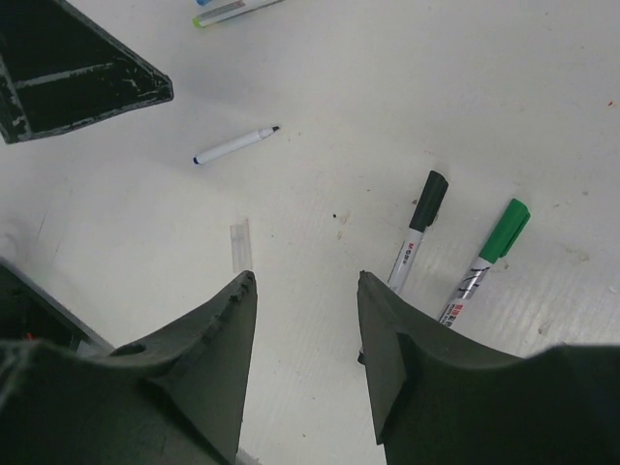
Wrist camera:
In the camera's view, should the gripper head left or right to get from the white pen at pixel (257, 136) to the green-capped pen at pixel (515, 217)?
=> right
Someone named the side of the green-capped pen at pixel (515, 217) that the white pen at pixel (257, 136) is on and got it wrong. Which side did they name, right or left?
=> right
